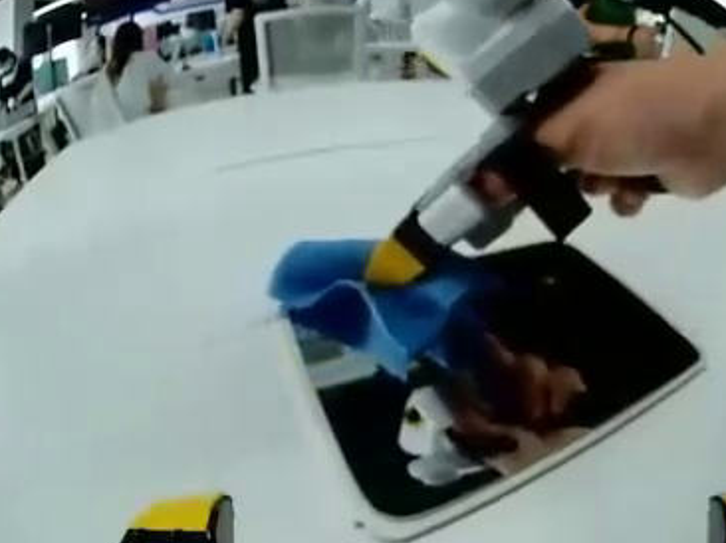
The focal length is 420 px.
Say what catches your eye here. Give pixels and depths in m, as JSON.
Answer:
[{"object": "white desk", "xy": [139, 325], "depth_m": 0.267}]

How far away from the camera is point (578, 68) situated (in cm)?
15.0

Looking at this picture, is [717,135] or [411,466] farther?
[411,466]

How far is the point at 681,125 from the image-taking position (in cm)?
11.8

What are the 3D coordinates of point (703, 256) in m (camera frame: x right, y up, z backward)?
(0.333, 0.024, -0.319)

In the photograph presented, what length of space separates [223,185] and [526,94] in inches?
15.44

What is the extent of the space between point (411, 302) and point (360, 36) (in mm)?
1623

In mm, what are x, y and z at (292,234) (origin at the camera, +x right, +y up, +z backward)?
(-61, 32, -358)

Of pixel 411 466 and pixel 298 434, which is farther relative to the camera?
pixel 298 434

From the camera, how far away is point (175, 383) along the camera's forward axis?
0.732 ft

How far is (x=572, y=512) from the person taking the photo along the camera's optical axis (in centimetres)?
14.3

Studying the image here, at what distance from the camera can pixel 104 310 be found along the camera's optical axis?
0.29 m

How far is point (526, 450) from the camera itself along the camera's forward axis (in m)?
0.17

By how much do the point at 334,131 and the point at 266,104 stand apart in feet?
1.13

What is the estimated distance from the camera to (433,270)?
0.22 m

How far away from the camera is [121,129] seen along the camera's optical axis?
872mm

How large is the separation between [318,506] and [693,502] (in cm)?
17.8

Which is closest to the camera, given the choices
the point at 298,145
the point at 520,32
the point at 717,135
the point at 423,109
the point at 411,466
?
the point at 717,135
